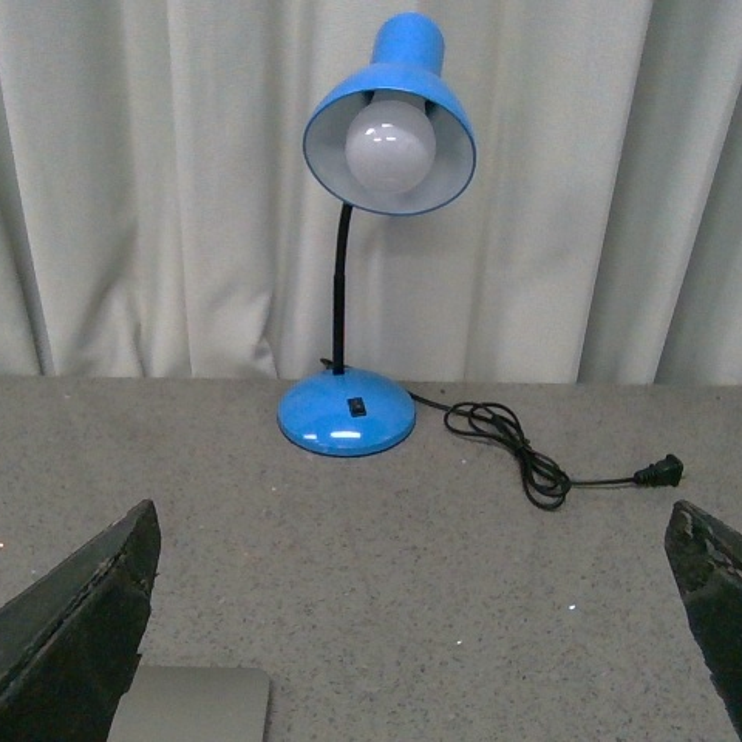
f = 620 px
**Question:** State the gripper-frame displacement from the fingertips to the laptop at <204, 705>. Reply in plain English.
**Answer:** Move the gripper 4 inches left, 11 inches down and 5 inches forward.

